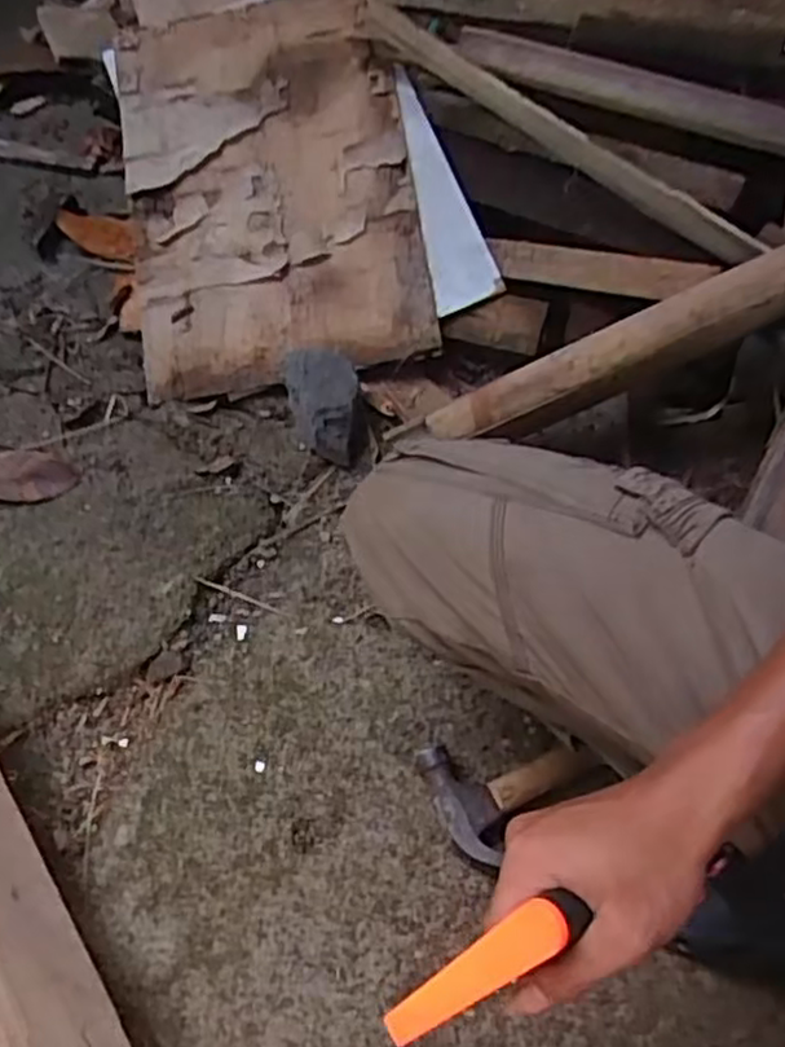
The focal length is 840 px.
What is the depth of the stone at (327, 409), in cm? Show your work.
Endpoints: (327, 348), (327, 463)
Actual size: about 12.3 cm
Size in the image = 463 - 348 = 115 px
Distance = focal length * actual size / size in the image = 840 * 12.3 / 115 = 89.8 cm
